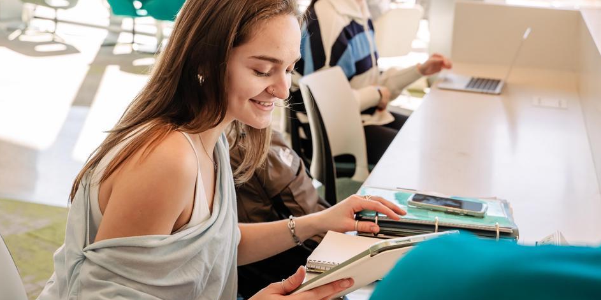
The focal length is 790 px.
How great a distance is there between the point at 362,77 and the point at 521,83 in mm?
868

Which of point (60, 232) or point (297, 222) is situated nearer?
point (297, 222)

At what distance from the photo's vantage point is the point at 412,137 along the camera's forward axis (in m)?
2.82

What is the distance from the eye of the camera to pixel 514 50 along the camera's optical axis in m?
4.47

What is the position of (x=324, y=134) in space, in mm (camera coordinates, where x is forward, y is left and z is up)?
(2918, -89, 56)

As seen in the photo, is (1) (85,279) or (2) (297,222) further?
(2) (297,222)

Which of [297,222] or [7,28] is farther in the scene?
[7,28]

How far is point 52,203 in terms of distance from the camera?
4.06 metres

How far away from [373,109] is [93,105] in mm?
3281

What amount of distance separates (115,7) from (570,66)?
591cm

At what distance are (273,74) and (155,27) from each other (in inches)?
360

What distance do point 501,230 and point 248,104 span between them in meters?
0.58

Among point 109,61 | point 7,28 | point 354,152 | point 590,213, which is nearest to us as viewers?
point 590,213

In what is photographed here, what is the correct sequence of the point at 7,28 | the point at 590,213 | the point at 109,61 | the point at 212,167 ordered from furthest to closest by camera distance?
the point at 7,28
the point at 109,61
the point at 590,213
the point at 212,167

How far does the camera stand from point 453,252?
21.5 inches

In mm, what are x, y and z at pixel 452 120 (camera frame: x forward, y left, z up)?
(3161, -602, 116)

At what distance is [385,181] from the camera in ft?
7.45

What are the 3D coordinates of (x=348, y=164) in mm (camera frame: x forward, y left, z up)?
(3306, -198, -61)

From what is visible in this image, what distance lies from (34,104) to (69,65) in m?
1.90

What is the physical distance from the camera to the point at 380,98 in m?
3.63

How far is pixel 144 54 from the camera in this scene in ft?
29.2

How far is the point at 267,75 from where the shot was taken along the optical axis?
155 cm

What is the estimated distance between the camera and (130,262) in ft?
4.51
